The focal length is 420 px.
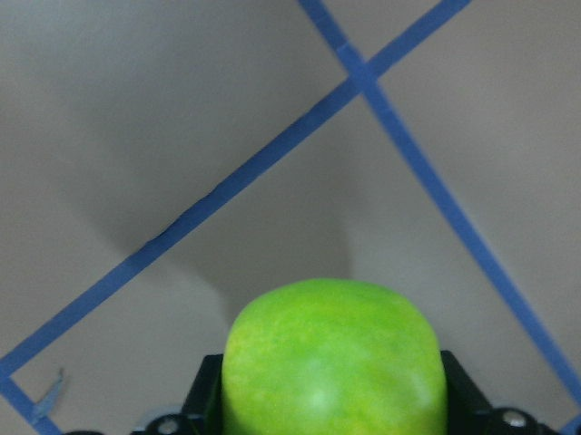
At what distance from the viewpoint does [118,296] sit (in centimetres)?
20.4

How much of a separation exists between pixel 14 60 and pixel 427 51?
0.629ft

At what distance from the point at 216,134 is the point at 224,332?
9.7 centimetres

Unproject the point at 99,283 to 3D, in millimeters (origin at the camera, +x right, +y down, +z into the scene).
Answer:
(-93, 31, 202)

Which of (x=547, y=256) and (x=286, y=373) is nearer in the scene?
(x=286, y=373)

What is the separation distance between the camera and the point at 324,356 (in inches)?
4.94

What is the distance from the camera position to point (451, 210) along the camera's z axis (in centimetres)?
21.4

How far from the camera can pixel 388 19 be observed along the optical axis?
0.201m

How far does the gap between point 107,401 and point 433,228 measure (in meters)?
0.185

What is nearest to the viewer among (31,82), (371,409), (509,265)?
(371,409)

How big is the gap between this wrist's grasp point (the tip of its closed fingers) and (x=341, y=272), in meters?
0.062

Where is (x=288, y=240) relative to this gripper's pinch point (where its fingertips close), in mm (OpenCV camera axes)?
(-15, -47, 48)

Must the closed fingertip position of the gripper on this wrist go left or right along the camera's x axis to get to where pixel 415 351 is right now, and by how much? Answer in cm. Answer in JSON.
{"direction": "right", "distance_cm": 2.6}

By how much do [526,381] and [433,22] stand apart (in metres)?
0.194

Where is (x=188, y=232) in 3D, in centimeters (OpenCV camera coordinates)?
(-5.1, 0.6, 20.4)

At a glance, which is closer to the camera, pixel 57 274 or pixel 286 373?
pixel 286 373

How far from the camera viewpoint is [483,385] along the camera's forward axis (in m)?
0.226

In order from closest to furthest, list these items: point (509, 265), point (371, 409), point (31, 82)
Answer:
point (371, 409) → point (31, 82) → point (509, 265)

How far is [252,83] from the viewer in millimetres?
199

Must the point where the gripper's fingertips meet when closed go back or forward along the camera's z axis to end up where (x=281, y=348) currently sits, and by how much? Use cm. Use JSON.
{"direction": "back", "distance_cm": 3.1}

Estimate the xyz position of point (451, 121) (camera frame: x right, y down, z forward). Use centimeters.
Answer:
(7.9, -4.8, 20.9)

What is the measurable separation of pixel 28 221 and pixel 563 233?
0.875 feet

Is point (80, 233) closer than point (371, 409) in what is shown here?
No

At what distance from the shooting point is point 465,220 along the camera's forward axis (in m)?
0.215

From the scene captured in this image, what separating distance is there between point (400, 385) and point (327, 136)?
0.121 metres

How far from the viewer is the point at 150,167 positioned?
200 millimetres

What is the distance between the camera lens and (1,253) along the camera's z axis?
0.649 ft
